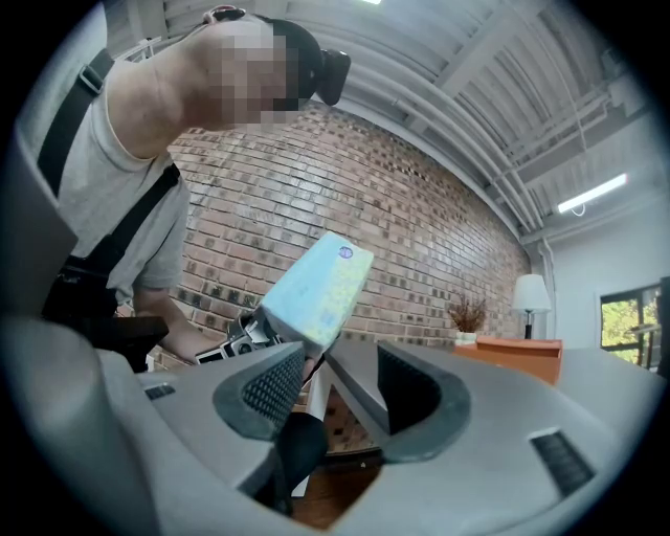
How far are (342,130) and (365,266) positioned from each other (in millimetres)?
1231

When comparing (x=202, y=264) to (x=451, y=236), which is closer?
(x=202, y=264)

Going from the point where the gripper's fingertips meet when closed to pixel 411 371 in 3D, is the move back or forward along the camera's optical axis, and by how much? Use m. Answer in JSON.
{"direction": "back", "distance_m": 0.034}

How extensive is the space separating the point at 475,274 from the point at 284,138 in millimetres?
1701

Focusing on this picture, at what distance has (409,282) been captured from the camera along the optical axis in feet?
2.63

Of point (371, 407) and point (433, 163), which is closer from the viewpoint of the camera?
point (371, 407)

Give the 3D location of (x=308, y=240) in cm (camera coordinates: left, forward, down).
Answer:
(12.0, 67.3, -11.4)

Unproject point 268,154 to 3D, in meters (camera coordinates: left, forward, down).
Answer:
(0.361, 0.704, -0.601)

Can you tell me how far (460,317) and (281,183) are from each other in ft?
3.69

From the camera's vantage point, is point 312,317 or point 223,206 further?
point 223,206

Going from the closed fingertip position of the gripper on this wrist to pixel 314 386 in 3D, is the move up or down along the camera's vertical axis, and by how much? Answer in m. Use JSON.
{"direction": "down", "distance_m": 0.289}

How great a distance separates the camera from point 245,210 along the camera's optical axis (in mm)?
611

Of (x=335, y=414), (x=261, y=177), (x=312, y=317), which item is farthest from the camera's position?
(x=261, y=177)

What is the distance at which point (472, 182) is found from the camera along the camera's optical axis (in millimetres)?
1480

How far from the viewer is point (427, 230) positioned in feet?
3.09

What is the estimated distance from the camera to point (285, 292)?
139 millimetres

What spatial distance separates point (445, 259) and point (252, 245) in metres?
1.13

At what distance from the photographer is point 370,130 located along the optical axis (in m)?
1.03

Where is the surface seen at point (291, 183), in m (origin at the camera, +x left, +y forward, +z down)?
(0.218, 0.706, -0.406)

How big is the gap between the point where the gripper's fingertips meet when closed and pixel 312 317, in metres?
0.03

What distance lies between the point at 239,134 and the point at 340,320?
113.6 centimetres

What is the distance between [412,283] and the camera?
80.7 cm

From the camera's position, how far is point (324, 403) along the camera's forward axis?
1.217 ft

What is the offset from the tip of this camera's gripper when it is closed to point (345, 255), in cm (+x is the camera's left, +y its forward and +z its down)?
(-1.8, 7.1, -6.5)

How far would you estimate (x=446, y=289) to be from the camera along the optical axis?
891 millimetres

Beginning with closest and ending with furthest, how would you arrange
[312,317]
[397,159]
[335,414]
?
1. [312,317]
2. [335,414]
3. [397,159]

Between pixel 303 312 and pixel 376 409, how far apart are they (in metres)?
0.14
